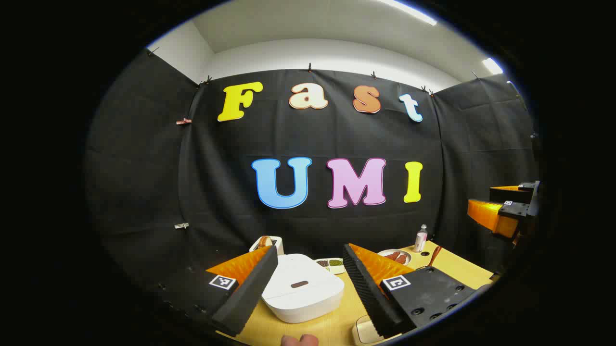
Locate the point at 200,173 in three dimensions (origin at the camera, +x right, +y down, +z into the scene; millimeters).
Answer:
(-665, -30, 778)

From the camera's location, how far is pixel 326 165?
821 mm

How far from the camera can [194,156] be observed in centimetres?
77.3

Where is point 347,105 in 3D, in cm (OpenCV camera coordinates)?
(23.8, -50.1, 82.7)

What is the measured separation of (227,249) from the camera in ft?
2.578

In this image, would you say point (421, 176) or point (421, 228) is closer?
point (421, 228)

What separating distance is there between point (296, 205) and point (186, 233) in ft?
2.498

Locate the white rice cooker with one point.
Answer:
(304, 288)

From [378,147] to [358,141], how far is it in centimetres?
13.3

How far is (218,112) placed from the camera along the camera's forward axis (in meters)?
0.804

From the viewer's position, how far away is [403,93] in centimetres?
83.7

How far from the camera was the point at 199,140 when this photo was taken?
779 mm

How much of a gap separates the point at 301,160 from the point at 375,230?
0.639m

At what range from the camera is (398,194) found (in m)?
0.823

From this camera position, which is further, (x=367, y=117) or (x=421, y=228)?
(x=367, y=117)

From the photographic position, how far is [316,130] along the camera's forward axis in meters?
0.824

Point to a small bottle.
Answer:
[421, 237]

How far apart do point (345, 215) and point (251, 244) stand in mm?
588
